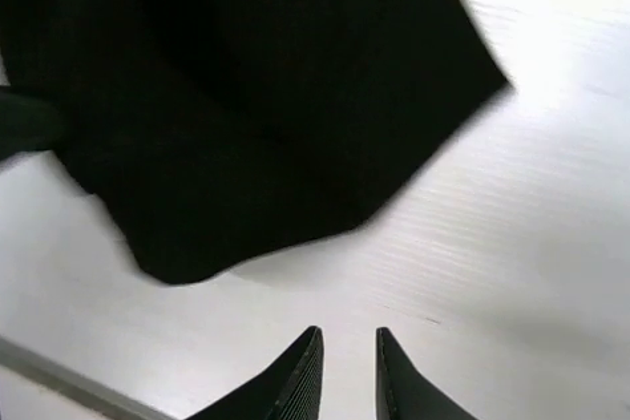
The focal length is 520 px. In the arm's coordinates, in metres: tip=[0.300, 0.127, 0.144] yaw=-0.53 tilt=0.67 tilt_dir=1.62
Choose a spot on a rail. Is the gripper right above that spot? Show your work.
Rail: at (36, 368)
Spot straight below the gripper: (461, 231)
Offset right in the image ≈ -0.378 m
Offset up in the image ≈ -0.170 m
Image right, in the arm's axes = (cos(yaw), sin(yaw)) = (cos(-0.53), sin(-0.53)) = (0.863, -0.506)
Image up, in the arm's axes = (-sin(yaw), cos(yaw)) = (0.506, 0.863)
Move = offset right · image right + offset up · image up = -0.378 · (0.863, -0.506) + (-0.170) · (0.506, 0.863) = (-0.412, 0.045) m
New position = tip + move = (0.300, 0.127) + (-0.412, 0.045) = (-0.112, 0.172) m
Length of the move = √((-0.412)² + 0.045²) = 0.414 m
Lined up (within 0.02 m)? 0.414 ≥ 0.02, so no
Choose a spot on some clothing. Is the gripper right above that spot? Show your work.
Clothing: at (249, 100)
Spot straight below the gripper: (461, 231)
Offset right in the image ≈ -0.115 m
Offset up in the image ≈ 0.062 m
Image right, in the arm's axes = (cos(yaw), sin(yaw)) = (cos(-0.53), sin(-0.53)) = (0.863, -0.506)
Image up, in the arm's axes = (-sin(yaw), cos(yaw)) = (0.506, 0.863)
Move = offset right · image right + offset up · image up = -0.115 · (0.863, -0.506) + 0.062 · (0.506, 0.863) = (-0.068, 0.112) m
New position = tip + move = (0.300, 0.127) + (-0.068, 0.112) = (0.232, 0.239) m
Length of the move = √((-0.068)² + 0.112²) = 0.131 m
Lined up (within 0.02 m)? 0.131 ≥ 0.02, so no
